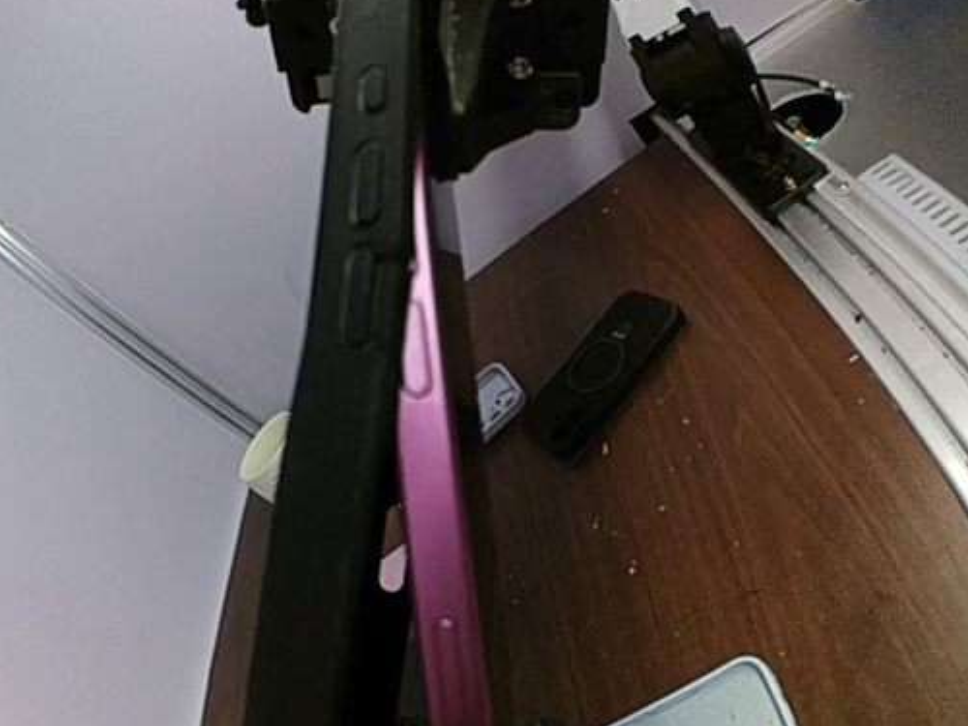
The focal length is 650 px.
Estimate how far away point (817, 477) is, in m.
0.326
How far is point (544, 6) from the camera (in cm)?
16.2
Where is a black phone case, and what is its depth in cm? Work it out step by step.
Location: (637, 326)
Opposite edges: (538, 446), (664, 299)
Size in the image = √((664 − 538)² + (446 − 299)²) = 194 px
Physical size ≈ 15.1 cm
Distance from the camera = focal length × physical size / size in the image = 650 × 15.1 / 194 = 50.6 cm
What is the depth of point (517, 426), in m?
0.541
